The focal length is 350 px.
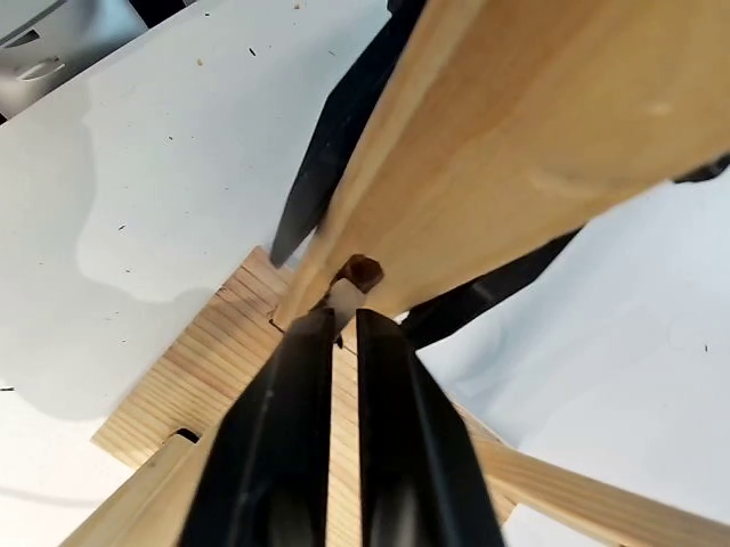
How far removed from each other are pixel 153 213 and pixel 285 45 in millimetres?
127

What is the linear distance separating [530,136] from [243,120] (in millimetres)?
189

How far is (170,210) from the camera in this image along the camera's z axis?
0.201 metres

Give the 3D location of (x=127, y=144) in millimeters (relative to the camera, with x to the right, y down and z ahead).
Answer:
(-133, -85, 198)

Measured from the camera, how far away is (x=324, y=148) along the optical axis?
3.33 inches

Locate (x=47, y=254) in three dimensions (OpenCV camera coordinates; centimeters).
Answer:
(-17.4, -2.2, 19.1)

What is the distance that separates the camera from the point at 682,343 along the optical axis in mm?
248

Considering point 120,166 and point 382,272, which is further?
point 120,166

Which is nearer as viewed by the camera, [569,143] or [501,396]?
[569,143]

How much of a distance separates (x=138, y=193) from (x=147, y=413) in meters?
0.125

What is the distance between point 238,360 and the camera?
0.203 meters

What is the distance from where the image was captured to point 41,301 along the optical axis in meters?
0.190

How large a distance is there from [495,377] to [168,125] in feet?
0.825

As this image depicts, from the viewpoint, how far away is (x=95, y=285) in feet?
0.639

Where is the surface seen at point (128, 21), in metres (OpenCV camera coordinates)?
(-0.135, -0.159, 0.199)

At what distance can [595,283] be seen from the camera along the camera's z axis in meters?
0.236

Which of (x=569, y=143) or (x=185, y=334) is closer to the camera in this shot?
(x=569, y=143)

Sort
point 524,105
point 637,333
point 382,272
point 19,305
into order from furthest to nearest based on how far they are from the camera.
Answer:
point 637,333 > point 19,305 > point 382,272 > point 524,105

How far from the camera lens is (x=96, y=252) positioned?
195 millimetres

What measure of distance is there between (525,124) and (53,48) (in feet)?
0.866

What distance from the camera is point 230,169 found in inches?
8.13

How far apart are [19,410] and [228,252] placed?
5.59 inches

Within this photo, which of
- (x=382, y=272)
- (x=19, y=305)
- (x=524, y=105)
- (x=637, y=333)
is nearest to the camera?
(x=524, y=105)
